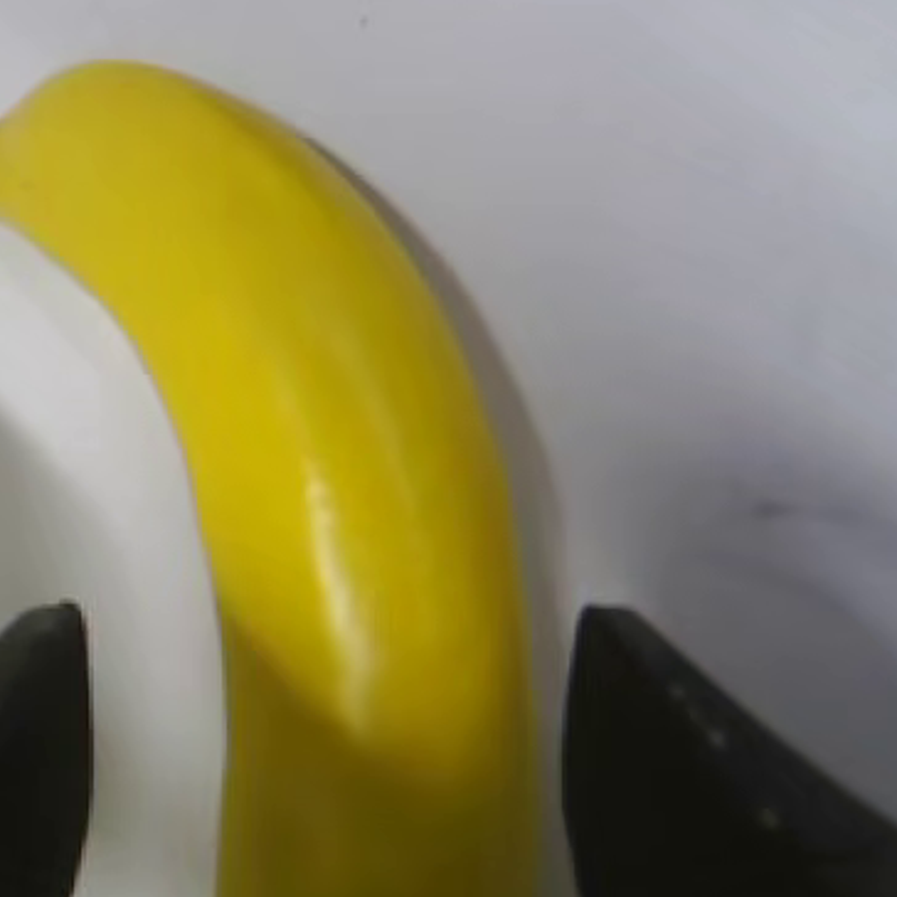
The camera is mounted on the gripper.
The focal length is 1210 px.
The up/down move of the end effector in its own frame that lines it up with the banana at pixel <346, 511> is 19 millimeters up.
I need to move sideways to line up with the banana at pixel <346, 511>, and the move is 2 millimeters right.
Moving straight along its axis, the tool tip reaches the level of the banana at pixel <346, 511> after 9 millimeters.
